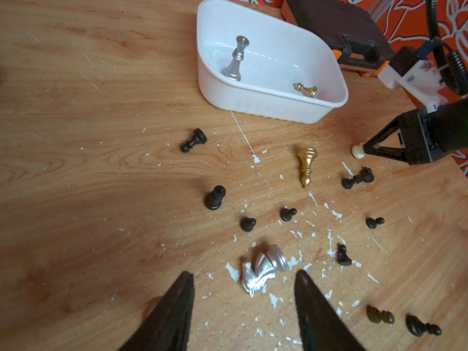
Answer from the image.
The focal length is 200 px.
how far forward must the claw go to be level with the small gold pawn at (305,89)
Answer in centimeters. approx. 33.5 cm
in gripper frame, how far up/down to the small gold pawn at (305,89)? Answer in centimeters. 3.9 cm up
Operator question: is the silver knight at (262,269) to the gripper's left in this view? no
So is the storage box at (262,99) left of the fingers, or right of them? right
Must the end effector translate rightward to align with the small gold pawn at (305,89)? yes
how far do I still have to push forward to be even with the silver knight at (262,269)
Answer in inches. approx. 3.2 in
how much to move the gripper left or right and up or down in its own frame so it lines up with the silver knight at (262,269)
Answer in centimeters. 2.1 cm right, then 9.8 cm down
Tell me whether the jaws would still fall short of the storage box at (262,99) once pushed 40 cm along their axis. no
